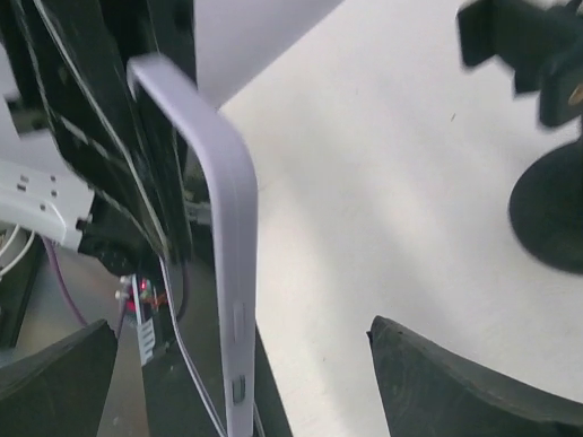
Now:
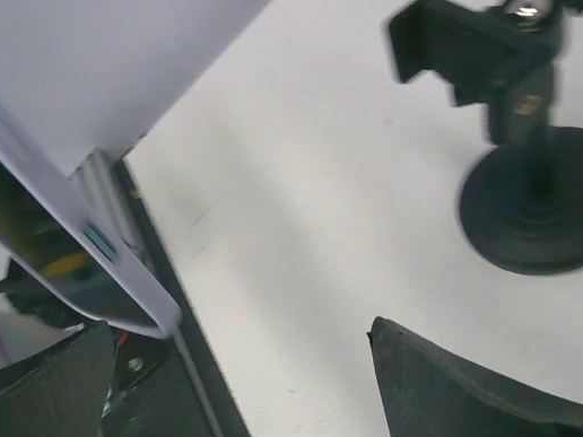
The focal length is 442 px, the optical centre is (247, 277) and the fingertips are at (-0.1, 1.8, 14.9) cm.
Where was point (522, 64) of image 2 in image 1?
[575, 53]
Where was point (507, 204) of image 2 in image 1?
[561, 206]
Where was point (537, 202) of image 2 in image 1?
out of view
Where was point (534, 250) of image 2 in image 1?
out of view
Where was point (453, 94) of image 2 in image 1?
[514, 84]
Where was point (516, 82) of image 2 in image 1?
[570, 71]
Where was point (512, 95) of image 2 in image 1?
[563, 82]
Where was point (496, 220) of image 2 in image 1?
[547, 220]
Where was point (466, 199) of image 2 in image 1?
[517, 197]
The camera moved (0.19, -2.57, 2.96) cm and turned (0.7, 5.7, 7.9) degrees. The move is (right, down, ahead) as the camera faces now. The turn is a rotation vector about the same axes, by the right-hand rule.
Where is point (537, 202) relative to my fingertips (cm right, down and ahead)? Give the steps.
Same point in image 1: out of view, so can't triangulate
Depth by eye ≈ 30.3 cm
Right of the camera ≈ 20.1 cm
Down from the camera ≈ -5.2 cm
From the fingertips = (right, down, depth) − fingertips = (20.1, -5.2, 30.3) − (-0.1, 1.8, 14.9) = (20.2, -7.0, 15.4) cm
If I closed now, would that point be between the fingertips? no
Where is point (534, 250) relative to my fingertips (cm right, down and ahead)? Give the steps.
Same point in image 1: out of view, so can't triangulate
Depth by eye ≈ 29.9 cm
Right of the camera ≈ 19.7 cm
Down from the camera ≈ -1.9 cm
From the fingertips = (right, down, depth) − fingertips = (19.7, -1.9, 29.9) − (-0.1, 1.8, 14.9) = (19.8, -3.7, 15.0) cm
If I closed now, would that point be between the fingertips? no
